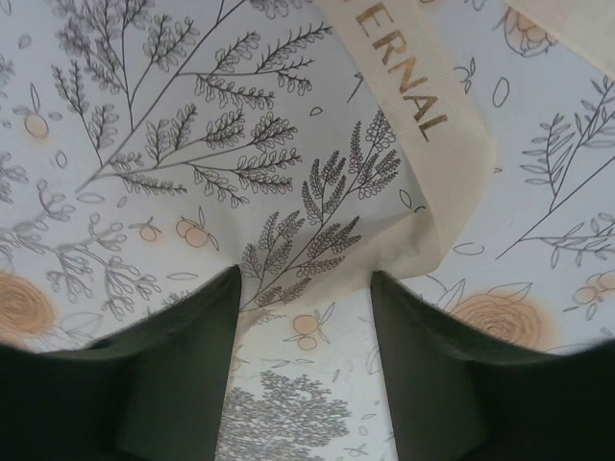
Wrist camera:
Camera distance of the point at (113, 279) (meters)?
About 0.167 meters.
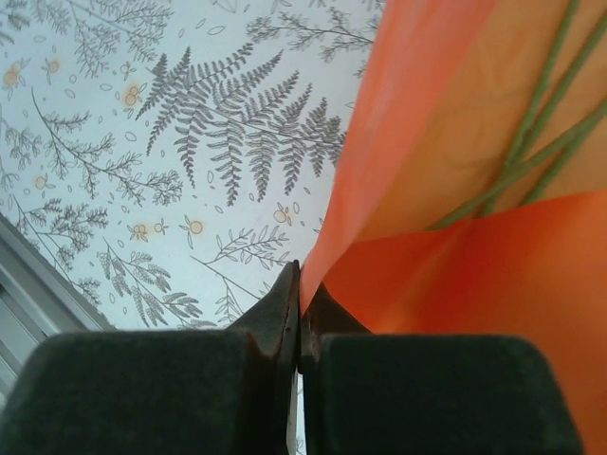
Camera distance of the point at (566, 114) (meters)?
About 0.183 meters.
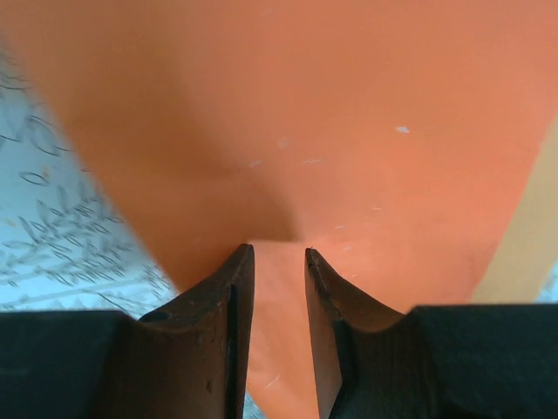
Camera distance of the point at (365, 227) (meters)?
About 0.183 meters.
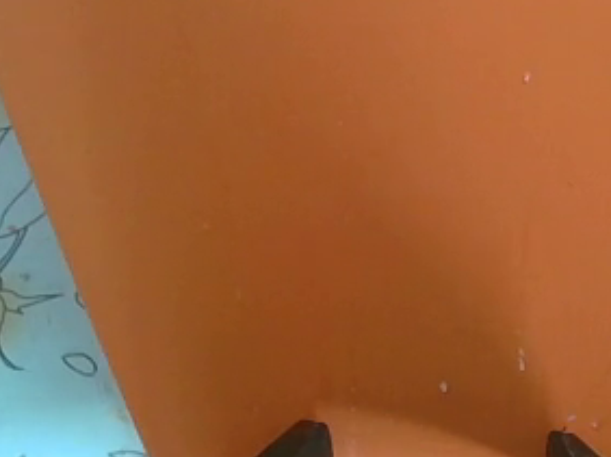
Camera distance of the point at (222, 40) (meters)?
About 0.144 meters.
